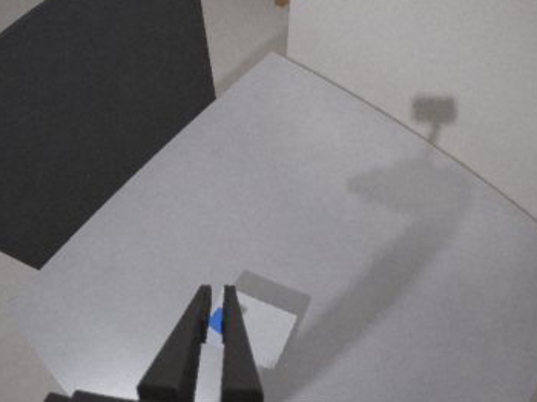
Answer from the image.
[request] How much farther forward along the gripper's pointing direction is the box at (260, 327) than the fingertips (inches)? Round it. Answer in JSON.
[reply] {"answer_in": 8}
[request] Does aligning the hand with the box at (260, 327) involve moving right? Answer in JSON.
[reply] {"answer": true}
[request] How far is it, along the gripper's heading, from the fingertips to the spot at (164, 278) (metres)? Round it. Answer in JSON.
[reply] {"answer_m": 0.28}
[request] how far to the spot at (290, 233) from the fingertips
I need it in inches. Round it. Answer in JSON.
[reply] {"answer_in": 13}
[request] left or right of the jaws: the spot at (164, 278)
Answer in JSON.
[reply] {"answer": "left"}
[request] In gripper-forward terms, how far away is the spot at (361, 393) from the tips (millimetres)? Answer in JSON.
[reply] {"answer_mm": 170}
